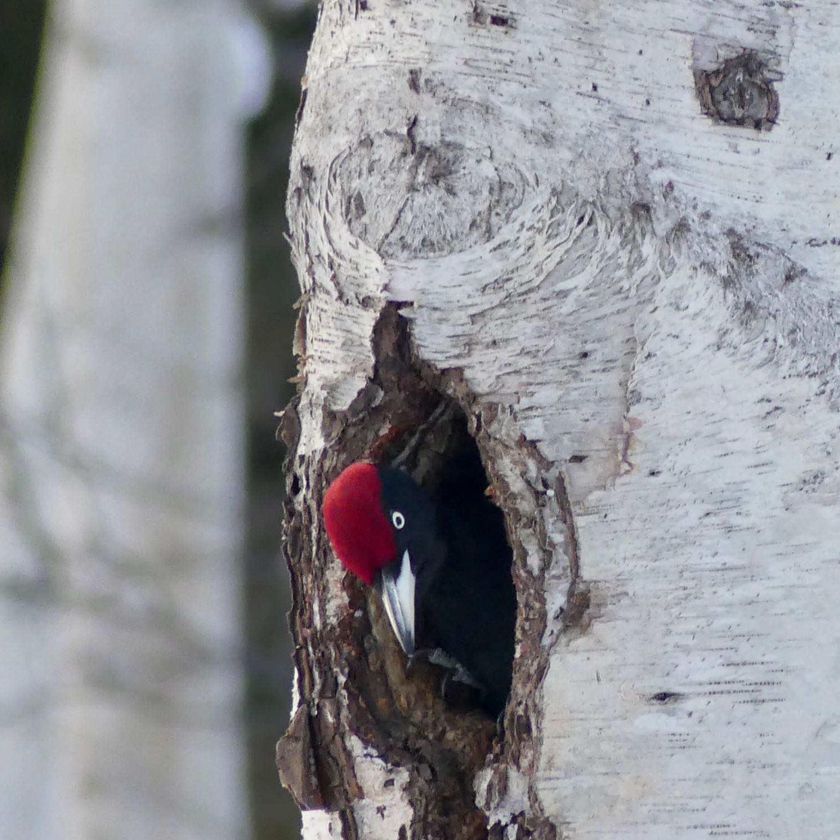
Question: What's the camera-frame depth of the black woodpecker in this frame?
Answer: 87 centimetres.

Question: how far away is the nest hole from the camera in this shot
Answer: 93 centimetres.

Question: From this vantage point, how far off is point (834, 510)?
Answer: 62 centimetres.

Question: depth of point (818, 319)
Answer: 63 centimetres.

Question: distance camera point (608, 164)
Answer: 64 centimetres.

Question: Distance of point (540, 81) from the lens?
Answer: 65 centimetres.

